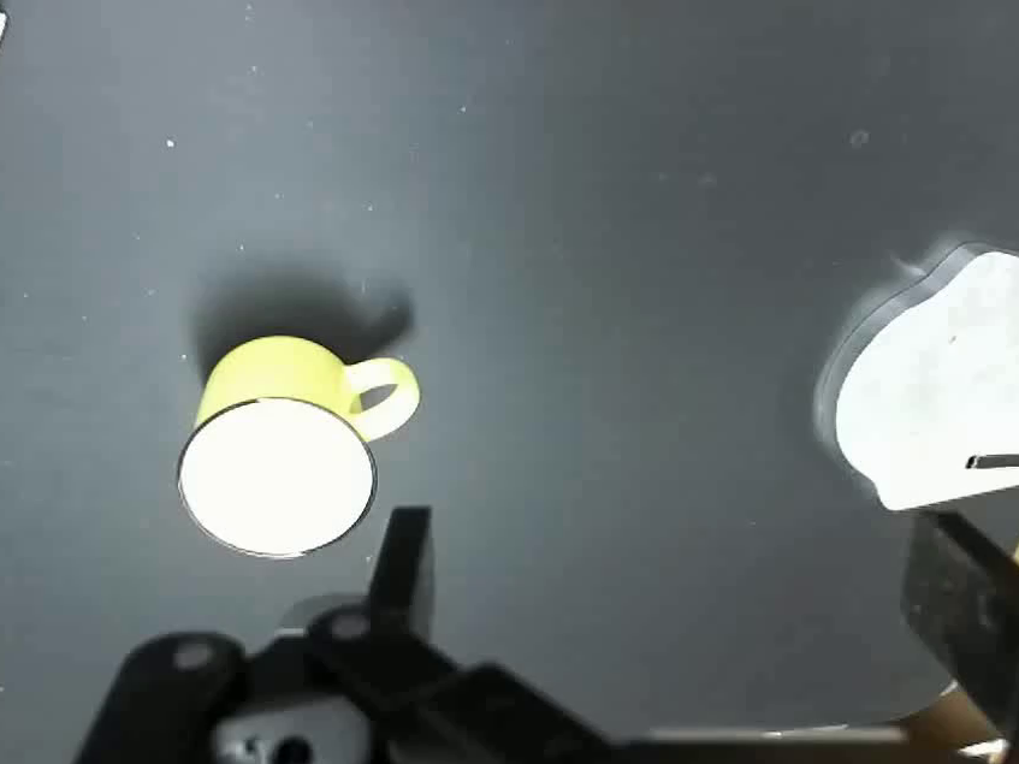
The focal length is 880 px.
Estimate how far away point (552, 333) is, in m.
0.523
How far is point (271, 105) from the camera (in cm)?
42.9
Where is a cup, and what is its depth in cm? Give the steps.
Location: (278, 469)
Edges: (255, 555), (327, 350)
Size in the image = √((327 - 255)² + (555 - 350)²) = 217 px
Real size ≈ 11.5 cm
Distance = focal length · real size / size in the image = 880 · 11.5 / 217 = 46.6 cm
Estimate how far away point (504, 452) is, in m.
0.562
